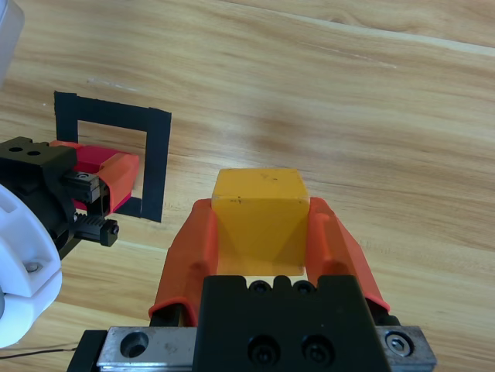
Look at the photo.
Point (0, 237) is 161 mm above the work surface.
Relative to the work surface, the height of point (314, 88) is 0 mm.
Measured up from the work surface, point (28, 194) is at 127 mm.
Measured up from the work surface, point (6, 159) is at 119 mm.
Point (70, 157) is 93 mm above the work surface.
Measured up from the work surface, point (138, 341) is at 193 mm.
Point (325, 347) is 200 mm above the work surface.
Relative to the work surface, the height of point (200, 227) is 145 mm.
